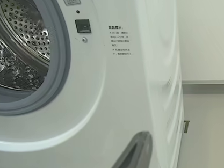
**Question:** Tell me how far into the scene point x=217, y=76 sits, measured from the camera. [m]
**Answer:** 1.046 m

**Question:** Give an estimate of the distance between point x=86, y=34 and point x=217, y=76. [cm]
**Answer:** 74.5 cm

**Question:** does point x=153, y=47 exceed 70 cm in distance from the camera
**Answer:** no

